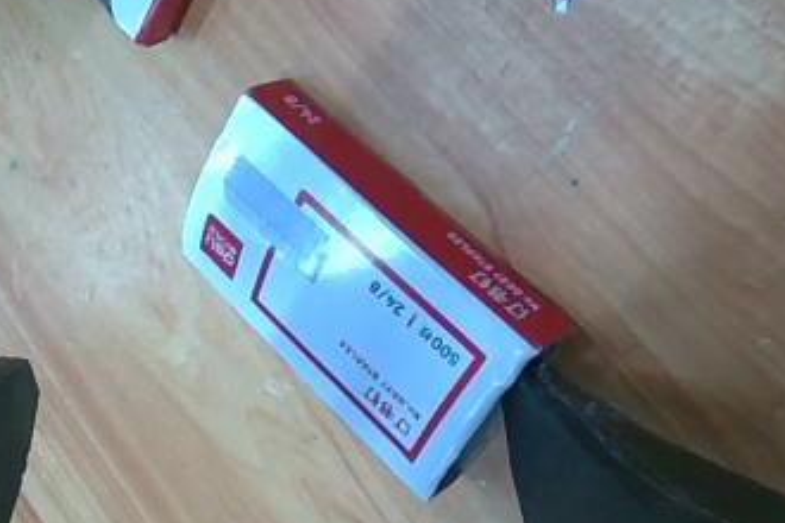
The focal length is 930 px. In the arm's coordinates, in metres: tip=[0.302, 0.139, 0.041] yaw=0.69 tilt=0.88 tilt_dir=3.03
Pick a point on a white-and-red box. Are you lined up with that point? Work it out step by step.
White-and-red box: at (396, 314)
Where the gripper would land, going straight down: (331, 354)
Gap right in the picture ≈ 0.014 m
Gap up in the picture ≈ 0.011 m
Picture right, in the arm's axes = (cos(yaw), sin(yaw)) = (cos(0.69), sin(0.69)) = (0.771, 0.637)
Picture up, in the arm's axes = (-sin(yaw), cos(yaw)) = (-0.637, 0.771)
Move = gap right × picture right + gap up × picture up = 0.014 × (0.771, 0.637) + 0.011 × (-0.637, 0.771) = (0.004, 0.017) m
Goal = tip + move = (0.302, 0.139) + (0.004, 0.017) = (0.306, 0.156) m
Distance to move = √(0.004² + 0.017²) = 0.017 m
Lined up (within 0.02 m)? 0.017 < 0.02, so yes
